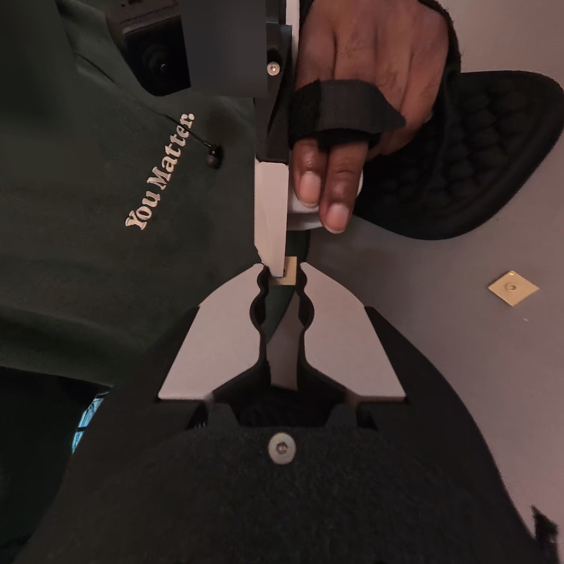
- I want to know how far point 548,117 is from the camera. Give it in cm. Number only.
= 14.4
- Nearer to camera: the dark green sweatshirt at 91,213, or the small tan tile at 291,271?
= small tan tile
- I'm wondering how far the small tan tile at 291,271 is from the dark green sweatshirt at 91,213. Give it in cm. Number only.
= 20.5
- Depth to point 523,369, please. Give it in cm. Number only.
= 13.7
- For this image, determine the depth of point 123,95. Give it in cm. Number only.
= 21.5
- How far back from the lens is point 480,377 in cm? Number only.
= 14.8
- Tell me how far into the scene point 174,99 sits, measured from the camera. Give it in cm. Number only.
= 22.9
